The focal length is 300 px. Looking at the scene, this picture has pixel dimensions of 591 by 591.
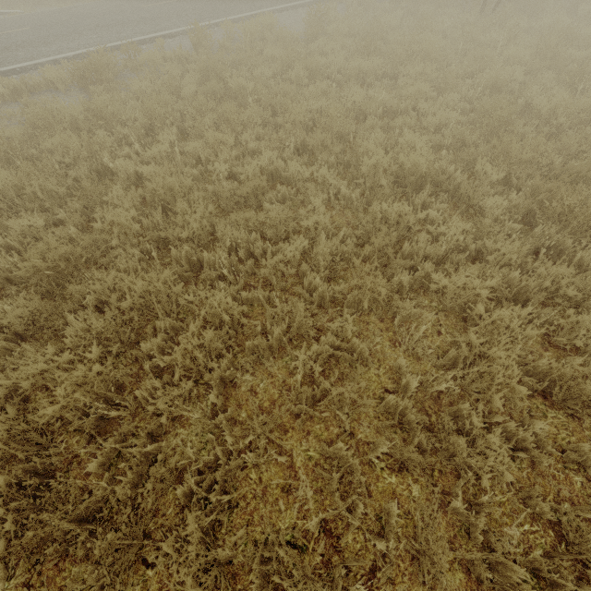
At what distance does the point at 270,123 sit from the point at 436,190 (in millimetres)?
3748

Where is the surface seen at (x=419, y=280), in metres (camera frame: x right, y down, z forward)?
(1.54, -0.19, 3.67)

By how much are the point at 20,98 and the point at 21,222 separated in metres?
5.93

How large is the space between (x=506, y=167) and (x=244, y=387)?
16.6 feet

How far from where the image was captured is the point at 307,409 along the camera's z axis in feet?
9.23

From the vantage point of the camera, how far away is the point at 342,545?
234 centimetres

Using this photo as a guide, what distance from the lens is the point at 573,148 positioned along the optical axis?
4711 millimetres

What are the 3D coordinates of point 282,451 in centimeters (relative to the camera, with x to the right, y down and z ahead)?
(-12, 145, 275)

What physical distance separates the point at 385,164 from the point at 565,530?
4.52 metres

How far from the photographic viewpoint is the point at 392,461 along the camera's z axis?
2666mm

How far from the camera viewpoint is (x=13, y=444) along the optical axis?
8.23 feet

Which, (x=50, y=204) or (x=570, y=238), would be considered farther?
(x=50, y=204)

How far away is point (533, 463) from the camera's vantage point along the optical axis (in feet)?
8.60

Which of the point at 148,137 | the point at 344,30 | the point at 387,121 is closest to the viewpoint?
the point at 387,121

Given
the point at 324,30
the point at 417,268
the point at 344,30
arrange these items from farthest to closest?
the point at 324,30 → the point at 344,30 → the point at 417,268

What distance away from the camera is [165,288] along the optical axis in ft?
10.6

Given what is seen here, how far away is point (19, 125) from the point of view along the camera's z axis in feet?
21.9

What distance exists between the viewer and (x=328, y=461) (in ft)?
8.75

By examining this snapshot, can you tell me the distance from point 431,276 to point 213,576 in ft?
10.7

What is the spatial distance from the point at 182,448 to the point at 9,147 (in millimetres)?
6388

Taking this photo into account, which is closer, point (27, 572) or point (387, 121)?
point (27, 572)

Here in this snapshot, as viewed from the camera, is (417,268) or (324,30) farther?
(324,30)

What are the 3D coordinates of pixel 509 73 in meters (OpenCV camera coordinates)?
(4.78, -4.97, 6.61)
